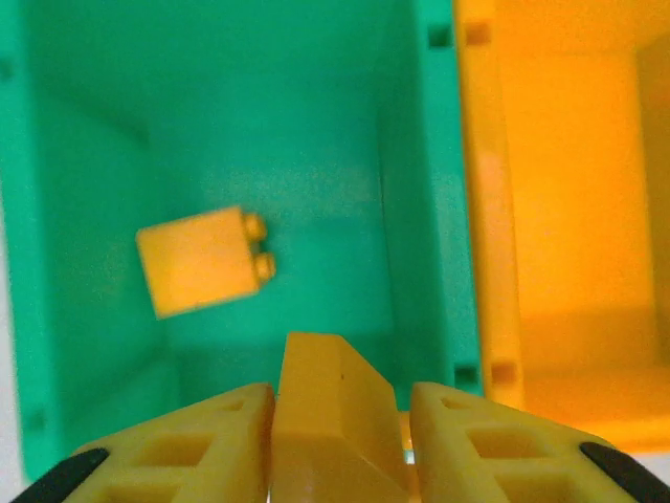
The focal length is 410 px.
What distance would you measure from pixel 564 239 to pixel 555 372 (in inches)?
2.36

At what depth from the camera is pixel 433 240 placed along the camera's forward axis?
108 millimetres

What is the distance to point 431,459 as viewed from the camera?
7.6 centimetres

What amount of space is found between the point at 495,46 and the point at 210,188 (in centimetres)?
12.3

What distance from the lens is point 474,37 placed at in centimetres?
10.5

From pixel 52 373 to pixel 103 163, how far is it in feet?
0.22

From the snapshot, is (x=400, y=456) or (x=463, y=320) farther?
(x=463, y=320)

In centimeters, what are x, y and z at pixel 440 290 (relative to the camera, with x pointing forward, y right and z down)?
(10.7, 2.7, 1.0)

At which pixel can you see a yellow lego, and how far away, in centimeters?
[335, 414], 7.5 centimeters

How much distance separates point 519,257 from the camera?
18.3 centimetres

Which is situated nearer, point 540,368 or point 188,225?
point 188,225

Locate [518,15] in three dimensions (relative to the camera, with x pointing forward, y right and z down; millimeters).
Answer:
(142, 64, -82)

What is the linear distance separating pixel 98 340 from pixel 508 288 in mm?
120

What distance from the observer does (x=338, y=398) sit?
0.259 ft

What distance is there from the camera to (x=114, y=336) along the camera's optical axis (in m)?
0.13

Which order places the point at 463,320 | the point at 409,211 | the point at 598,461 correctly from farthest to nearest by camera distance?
the point at 409,211 → the point at 463,320 → the point at 598,461

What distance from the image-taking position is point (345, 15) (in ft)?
0.44

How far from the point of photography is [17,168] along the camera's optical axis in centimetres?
10.2
